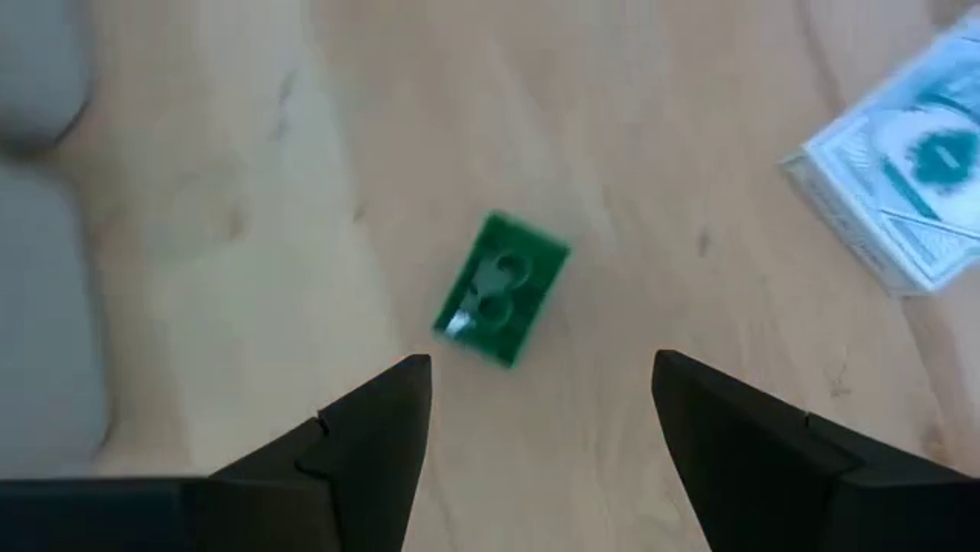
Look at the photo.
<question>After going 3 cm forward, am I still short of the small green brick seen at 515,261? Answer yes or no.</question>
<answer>yes</answer>
